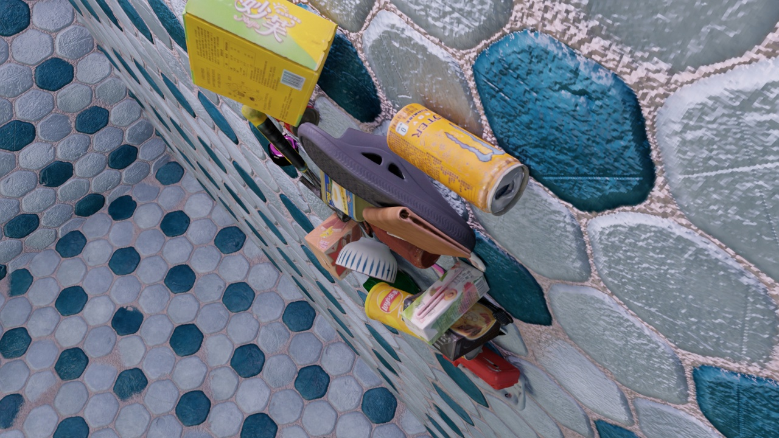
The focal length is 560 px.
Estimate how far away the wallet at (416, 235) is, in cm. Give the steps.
Opposite edges: (366, 207), (470, 256)
Physical size across the line of sight ≈ 14.3 cm
Size in pixels = √((470 − 366)² + (256 − 207)²) = 115 px
Distance = focal length × physical size ÷ size in pixels = 560 × 14.3 ÷ 115 = 69.6 cm
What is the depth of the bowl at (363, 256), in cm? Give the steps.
Opposite edges: (340, 250), (397, 269)
Physical size across the line of sight ≈ 11.3 cm
Size in pixels = √((397 − 340)² + (269 − 250)²) = 60 px
Distance = focal length × physical size ÷ size in pixels = 560 × 11.3 ÷ 60 = 105.5 cm
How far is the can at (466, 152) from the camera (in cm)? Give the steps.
Opposite edges: (394, 116), (520, 197)
Physical size across the line of sight ≈ 15.0 cm
Size in pixels = √((520 − 394)² + (197 − 116)²) = 150 px
Distance = focal length × physical size ÷ size in pixels = 560 × 15.0 ÷ 150 = 56.0 cm
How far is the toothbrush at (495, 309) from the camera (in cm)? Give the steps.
Opposite edges: (435, 263), (510, 323)
Physical size across the line of sight ≈ 14.8 cm
Size in pixels = √((510 − 435)² + (323 − 263)²) = 96 px
Distance = focal length × physical size ÷ size in pixels = 560 × 14.8 ÷ 96 = 86.3 cm
